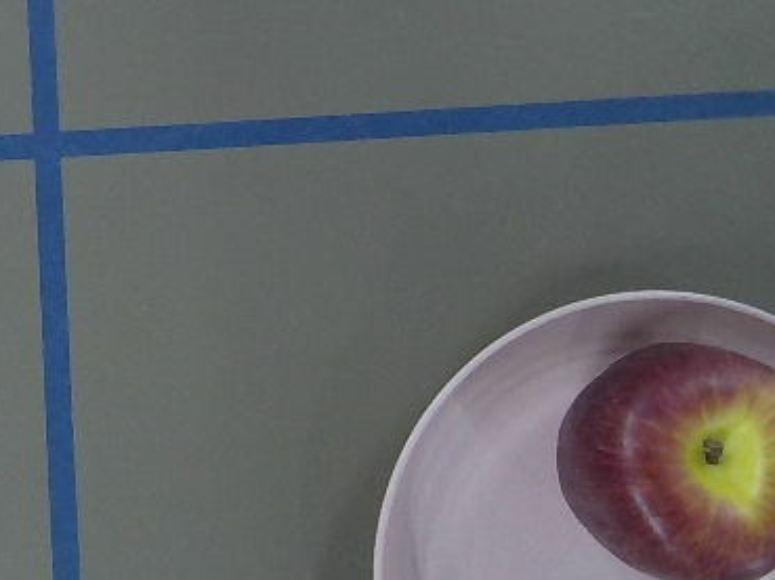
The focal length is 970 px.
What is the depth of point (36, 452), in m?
0.370
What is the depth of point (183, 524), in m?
0.367
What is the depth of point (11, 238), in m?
0.375
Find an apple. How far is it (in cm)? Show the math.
Location: (692, 454)
Opposite edges: (646, 570), (739, 354)
Apparent span = sqrt((739 - 646)**2 + (570 - 354)**2) = 235 px
True span ~ 7.4 cm
Distance = focal length * true span / apparent span = 970 * 7.4 / 235 = 30.5 cm
